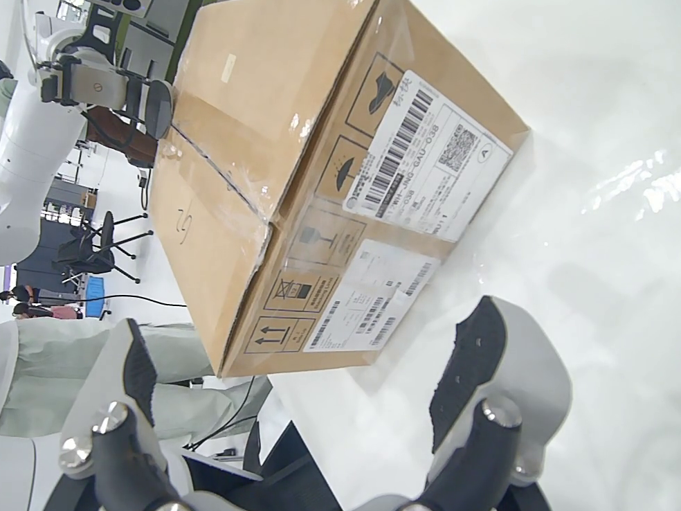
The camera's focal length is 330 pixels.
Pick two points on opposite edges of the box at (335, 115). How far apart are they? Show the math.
Real span ≈ 24.0 cm
Edges: (193, 318), (413, 6)
Apparent span = sqrt((413 - 193)^2 + (318 - 6)^2) = 382 px
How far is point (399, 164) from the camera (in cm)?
19.2
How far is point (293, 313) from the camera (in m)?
0.23
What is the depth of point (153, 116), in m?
0.38
